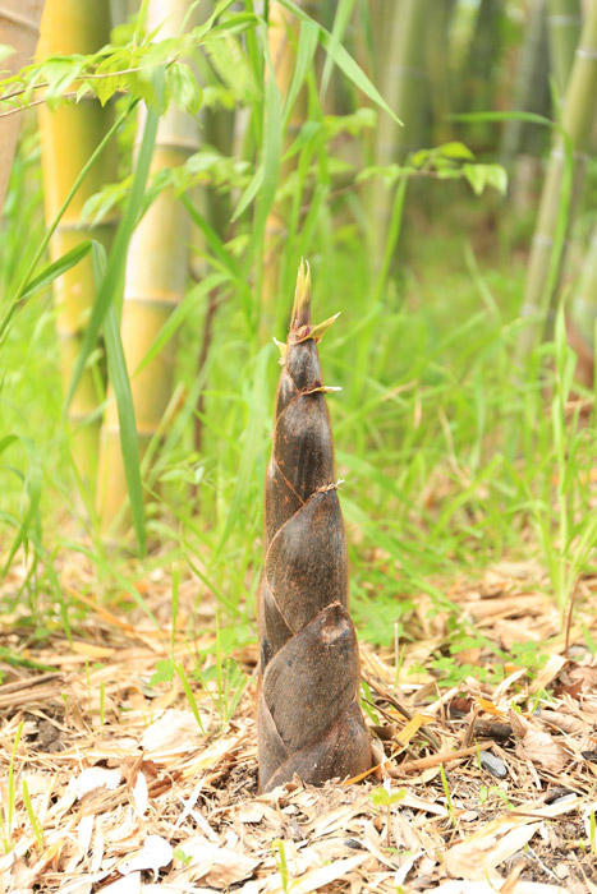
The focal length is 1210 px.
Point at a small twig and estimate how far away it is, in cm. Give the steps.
Pixel: (441, 757)
Edges: (398, 769), (492, 743)
Size in the image = √((492 - 398)² + (769 - 743)²) = 98 px
Real size ≈ 6.9 cm
Depth = focal length · real size / size in the image = 1210 · 6.9 / 98 = 85.2 cm
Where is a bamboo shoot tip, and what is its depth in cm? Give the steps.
Pixel: (302, 296)
Edges: (298, 328), (304, 261)
Size in the image = √((304 - 298)² + (328 - 261)²) = 67 px
Real size ≈ 4.4 cm
Depth = focal length · real size / size in the image = 1210 · 4.4 / 67 = 79.5 cm
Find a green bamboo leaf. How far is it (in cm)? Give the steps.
Pixel: (118, 250)
Edges: (64, 409), (161, 72)
Size in the image = √((161 - 64)² + (409 - 72)²) = 351 px
Real size ≈ 24.7 cm
Depth = focal length · real size / size in the image = 1210 · 24.7 / 351 = 85.1 cm
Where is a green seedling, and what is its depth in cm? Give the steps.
Pixel: (448, 796)
Edges: (440, 764), (454, 826)
Size in the image = √((454 - 440)² + (826 - 764)²) = 64 px
Real size ≈ 4.3 cm
Depth = focal length · real size / size in the image = 1210 · 4.3 / 64 = 81.3 cm
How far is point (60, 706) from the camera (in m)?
1.009
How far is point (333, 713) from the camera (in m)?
0.822
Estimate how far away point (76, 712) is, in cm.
98.8
